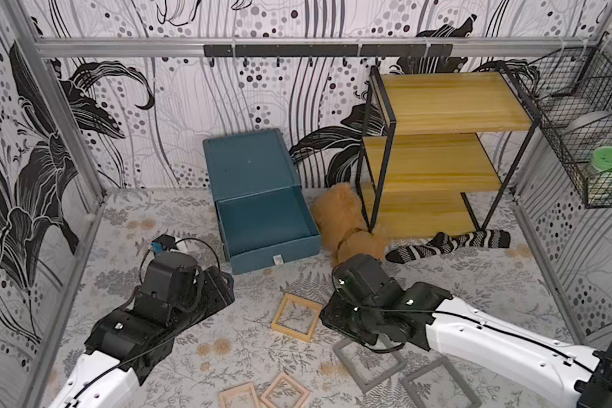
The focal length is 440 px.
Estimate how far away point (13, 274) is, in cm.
89.7
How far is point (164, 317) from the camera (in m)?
0.560
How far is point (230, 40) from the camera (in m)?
0.930
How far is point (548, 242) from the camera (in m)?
1.158
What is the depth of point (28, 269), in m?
0.962
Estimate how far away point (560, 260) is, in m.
1.106
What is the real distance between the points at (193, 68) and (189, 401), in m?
0.713
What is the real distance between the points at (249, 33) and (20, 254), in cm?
66.8
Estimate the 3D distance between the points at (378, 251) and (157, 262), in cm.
55.8
